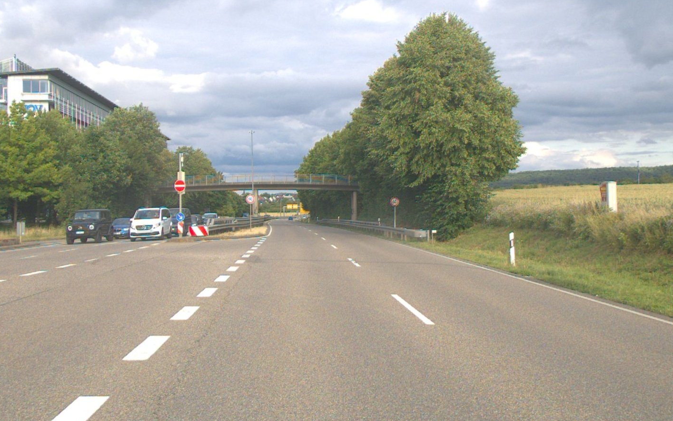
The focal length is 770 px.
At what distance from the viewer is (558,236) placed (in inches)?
1220

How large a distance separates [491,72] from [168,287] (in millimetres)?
38994

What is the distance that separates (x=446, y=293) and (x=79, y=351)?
8459 millimetres

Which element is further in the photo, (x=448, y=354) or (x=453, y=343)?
(x=453, y=343)

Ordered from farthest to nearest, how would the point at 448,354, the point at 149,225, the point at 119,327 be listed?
the point at 149,225 > the point at 119,327 > the point at 448,354

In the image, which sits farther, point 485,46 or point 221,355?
point 485,46

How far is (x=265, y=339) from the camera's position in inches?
369

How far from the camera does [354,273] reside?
19.9 metres

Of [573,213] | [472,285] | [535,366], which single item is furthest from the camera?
[573,213]

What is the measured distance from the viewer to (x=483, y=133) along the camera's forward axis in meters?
45.5

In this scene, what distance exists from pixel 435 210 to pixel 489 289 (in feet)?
105

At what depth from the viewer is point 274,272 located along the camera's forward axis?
19899 millimetres

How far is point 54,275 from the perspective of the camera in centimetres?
1917

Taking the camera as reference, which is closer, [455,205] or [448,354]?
[448,354]

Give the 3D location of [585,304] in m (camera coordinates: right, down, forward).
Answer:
(4.33, 1.55, 13.62)

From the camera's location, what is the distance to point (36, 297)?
551 inches

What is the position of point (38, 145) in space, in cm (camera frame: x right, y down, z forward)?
(-2917, -603, 7402)

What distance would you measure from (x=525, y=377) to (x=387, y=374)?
1.29m

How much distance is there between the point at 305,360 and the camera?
26.6 ft

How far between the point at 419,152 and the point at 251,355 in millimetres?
38011

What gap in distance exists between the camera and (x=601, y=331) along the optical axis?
10492mm

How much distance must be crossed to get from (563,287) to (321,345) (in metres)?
8.94

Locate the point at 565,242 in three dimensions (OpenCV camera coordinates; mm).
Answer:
(8686, 1134, 29578)
